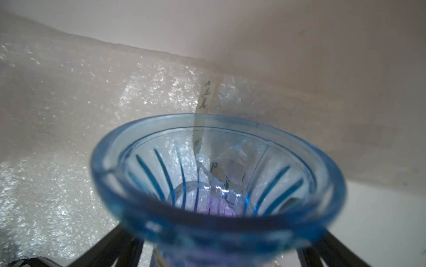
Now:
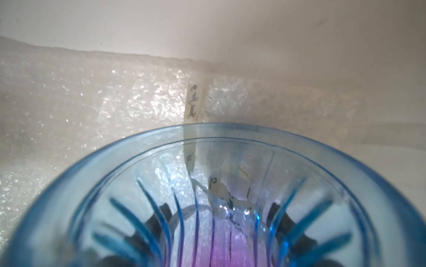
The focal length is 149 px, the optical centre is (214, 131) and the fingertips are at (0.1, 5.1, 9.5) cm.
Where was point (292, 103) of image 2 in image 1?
[287, 104]
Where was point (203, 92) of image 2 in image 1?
[215, 88]
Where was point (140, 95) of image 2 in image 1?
[159, 86]
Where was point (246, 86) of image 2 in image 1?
[250, 86]
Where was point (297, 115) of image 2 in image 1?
[291, 114]
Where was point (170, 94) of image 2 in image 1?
[185, 88]
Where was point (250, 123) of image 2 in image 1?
[251, 119]
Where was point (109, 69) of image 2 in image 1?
[133, 61]
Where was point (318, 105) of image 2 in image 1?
[307, 107]
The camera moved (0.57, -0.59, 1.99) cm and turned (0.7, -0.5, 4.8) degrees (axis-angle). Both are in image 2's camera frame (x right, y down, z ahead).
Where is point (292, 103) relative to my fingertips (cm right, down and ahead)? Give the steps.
Match in image 1: (287, 104)
Lens distortion: small
Corrected for the turn = (287, 104) rotated by (-0.7, 0.5, -4.8) degrees = (286, 100)
Parallax in x = 286 - 292 = -6 px, too small to triangulate
Estimated depth ~ 9.2 cm
Right of the camera = (x - centre x) * depth / focal length = (292 - 214) * 9.2 / 149 = 4.8 cm
Down from the camera = (y - centre y) * depth / focal length = (103 - 131) * 9.2 / 149 = -1.7 cm
Offset = (right, down, depth) - fingertips = (4.8, -1.7, 9.2) - (0.1, 5.1, 9.5) = (4.7, -6.8, -0.3) cm
Between the fingers? no
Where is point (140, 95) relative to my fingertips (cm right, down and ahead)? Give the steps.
Match in image 1: (159, 86)
Lens distortion: small, but non-square pixels can throw off triangulation
Estimated depth ~ 11.5 cm
Right of the camera ~ -5.8 cm
Down from the camera ~ -2.6 cm
Offset = (right, down, depth) - fingertips = (-5.8, -2.6, 11.5) - (0.1, 5.1, 9.5) = (-5.9, -7.7, 2.0) cm
Between the fingers? no
